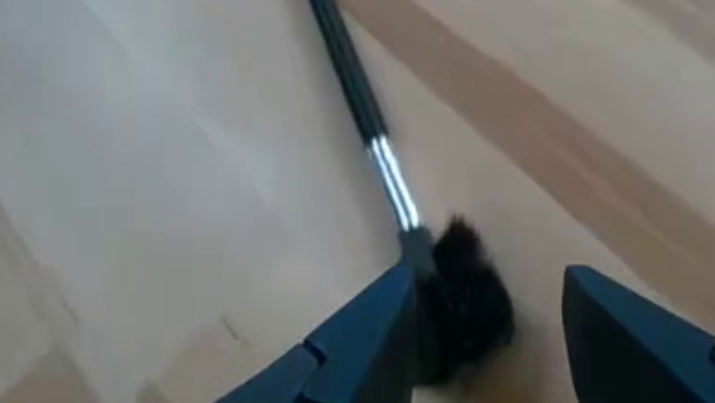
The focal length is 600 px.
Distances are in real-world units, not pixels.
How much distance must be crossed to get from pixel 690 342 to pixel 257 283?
3.55 inches

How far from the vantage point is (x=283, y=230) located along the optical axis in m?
0.14

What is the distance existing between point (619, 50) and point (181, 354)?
117 mm

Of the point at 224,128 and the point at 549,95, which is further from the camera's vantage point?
the point at 224,128

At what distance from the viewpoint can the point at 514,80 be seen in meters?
0.13

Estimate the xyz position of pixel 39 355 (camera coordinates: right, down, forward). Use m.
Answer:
(-0.070, 0.034, 0.146)

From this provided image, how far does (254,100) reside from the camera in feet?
0.49

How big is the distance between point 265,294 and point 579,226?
6.8 cm

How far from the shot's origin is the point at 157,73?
160 mm

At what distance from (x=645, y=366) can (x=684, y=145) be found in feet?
0.22

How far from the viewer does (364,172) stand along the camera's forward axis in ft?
0.45

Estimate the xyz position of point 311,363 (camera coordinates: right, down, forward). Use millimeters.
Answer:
(-5, 18, 71)

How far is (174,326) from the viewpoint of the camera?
0.455 feet

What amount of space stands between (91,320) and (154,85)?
5.8 cm

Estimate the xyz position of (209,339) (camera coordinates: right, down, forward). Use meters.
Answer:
(-0.031, 0.029, 0.135)

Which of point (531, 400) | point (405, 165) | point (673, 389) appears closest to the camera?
point (673, 389)

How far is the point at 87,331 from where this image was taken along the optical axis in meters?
0.14

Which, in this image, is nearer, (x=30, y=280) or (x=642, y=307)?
(x=642, y=307)

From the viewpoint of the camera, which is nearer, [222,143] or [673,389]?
[673,389]

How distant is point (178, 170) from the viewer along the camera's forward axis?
0.15 meters

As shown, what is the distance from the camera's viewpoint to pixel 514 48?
13.4cm

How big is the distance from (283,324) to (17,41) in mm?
113

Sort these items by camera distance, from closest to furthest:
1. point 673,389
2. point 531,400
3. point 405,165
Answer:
point 673,389 → point 531,400 → point 405,165
